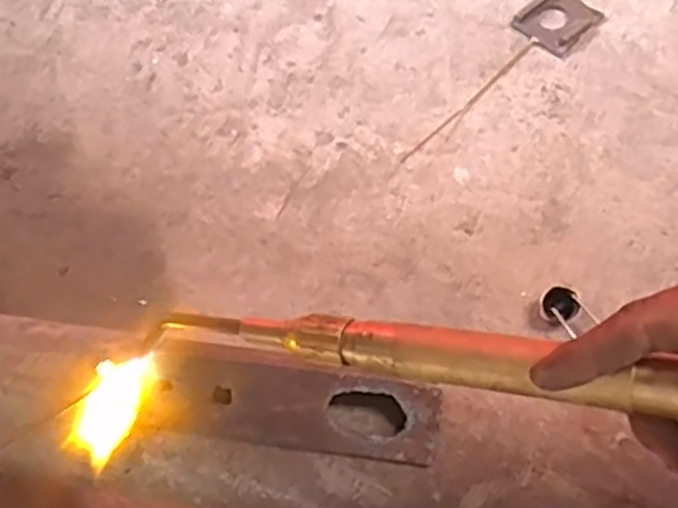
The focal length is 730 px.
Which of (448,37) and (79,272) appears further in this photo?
(448,37)

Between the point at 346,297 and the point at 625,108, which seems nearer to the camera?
the point at 346,297

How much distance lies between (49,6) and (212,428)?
77.4 centimetres

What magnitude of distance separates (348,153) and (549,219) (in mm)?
240

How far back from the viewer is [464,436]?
45.5 cm

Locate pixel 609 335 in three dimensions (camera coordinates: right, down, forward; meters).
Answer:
(0.104, 0.031, 0.281)

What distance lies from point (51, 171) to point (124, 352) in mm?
440

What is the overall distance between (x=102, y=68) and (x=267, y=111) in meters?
0.24

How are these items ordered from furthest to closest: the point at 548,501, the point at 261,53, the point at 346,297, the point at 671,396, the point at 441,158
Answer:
the point at 261,53, the point at 441,158, the point at 346,297, the point at 548,501, the point at 671,396

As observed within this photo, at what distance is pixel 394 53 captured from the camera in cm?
93.0

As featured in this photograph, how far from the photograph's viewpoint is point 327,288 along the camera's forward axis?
0.78 m

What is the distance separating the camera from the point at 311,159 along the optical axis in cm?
85.4

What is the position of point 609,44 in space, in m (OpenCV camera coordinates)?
(0.342, -0.266, 0.921)

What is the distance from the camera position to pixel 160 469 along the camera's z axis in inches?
18.65

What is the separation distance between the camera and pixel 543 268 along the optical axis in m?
0.77

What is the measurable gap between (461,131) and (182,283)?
36.8 centimetres

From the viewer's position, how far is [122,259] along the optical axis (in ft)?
2.64

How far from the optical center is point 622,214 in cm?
80.2

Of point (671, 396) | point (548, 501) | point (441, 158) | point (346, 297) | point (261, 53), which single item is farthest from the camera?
point (261, 53)

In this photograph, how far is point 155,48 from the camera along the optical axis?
3.111 ft

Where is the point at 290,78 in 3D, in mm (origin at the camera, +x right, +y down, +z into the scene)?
(-61, -221, 912)

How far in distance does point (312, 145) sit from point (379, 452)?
1.599ft

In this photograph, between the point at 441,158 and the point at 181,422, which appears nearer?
the point at 181,422
